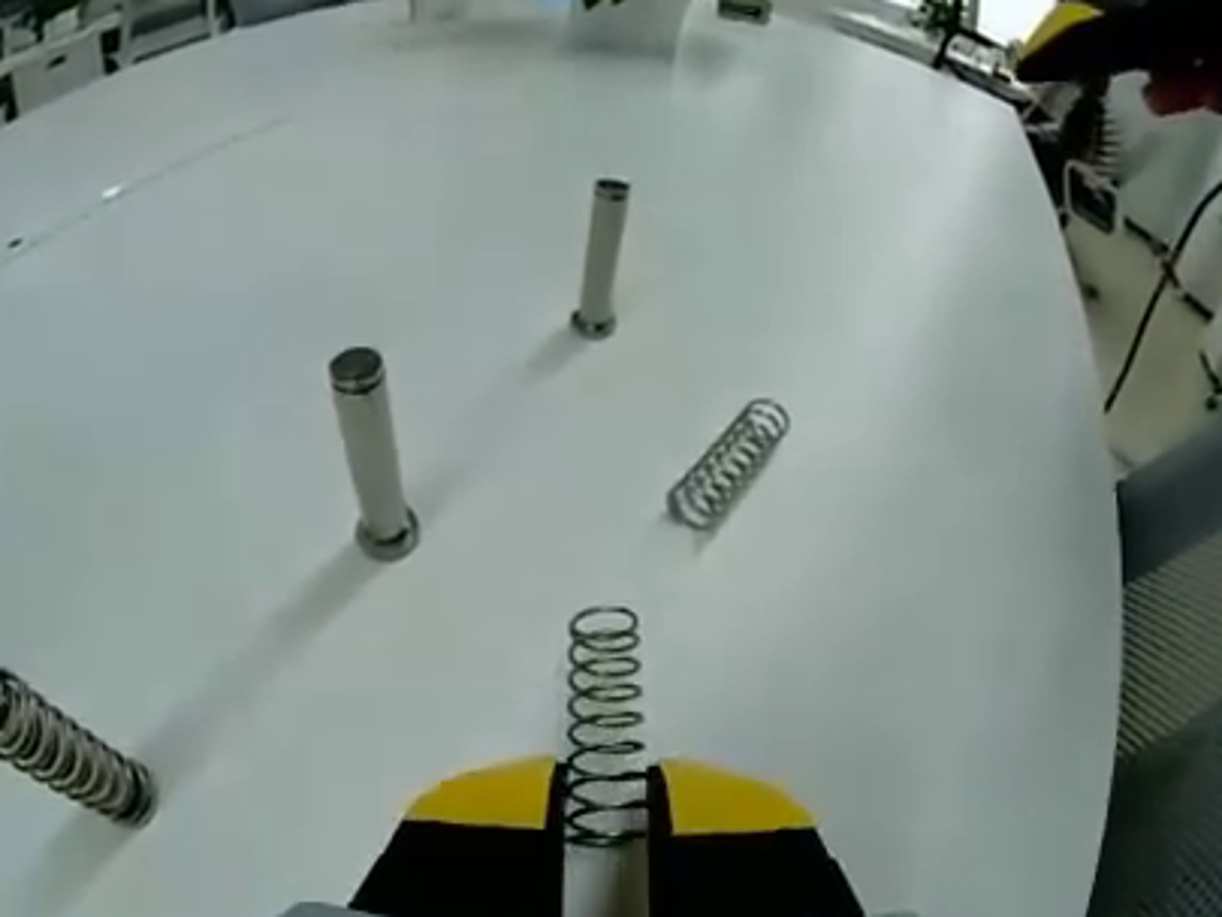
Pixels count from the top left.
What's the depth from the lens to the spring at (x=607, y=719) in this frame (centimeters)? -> 13.6 centimeters
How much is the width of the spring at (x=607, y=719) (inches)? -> 0.7 inches
